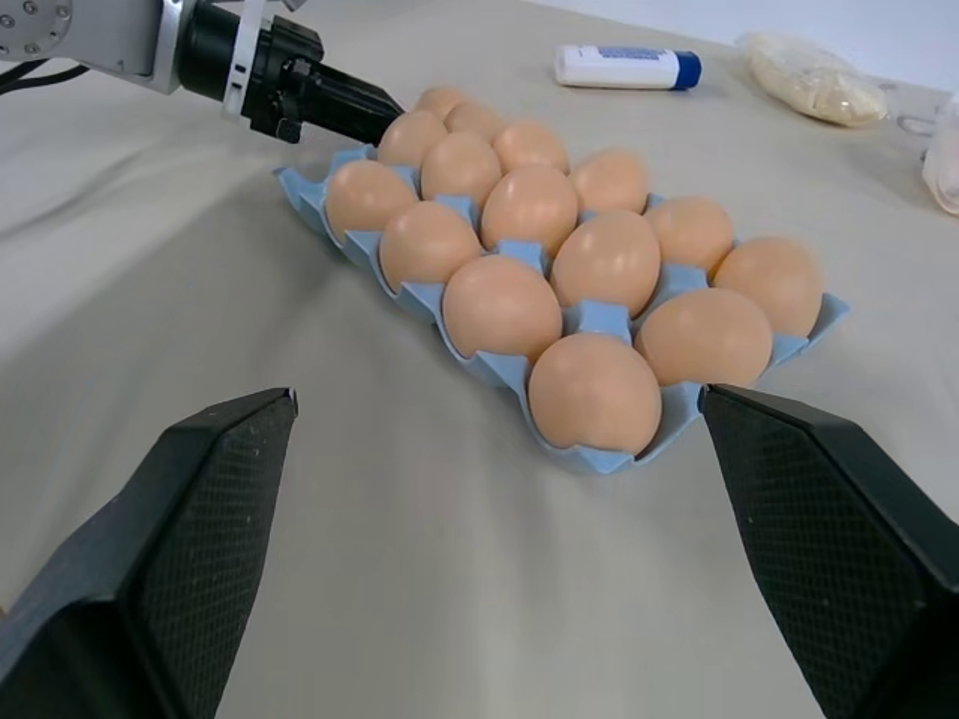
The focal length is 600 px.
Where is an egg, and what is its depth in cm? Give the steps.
Pixel: (594, 390)
Opposite edges: (529, 385), (659, 398)
Size in the image = √((659 - 529)² + (398 - 385)²) = 131 px
Actual size ≈ 4.2 cm
Depth = focal length × actual size / size in the image = 600 × 4.2 / 131 = 19.2 cm
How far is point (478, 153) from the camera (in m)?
0.29
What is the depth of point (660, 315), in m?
0.22
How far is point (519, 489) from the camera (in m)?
0.20
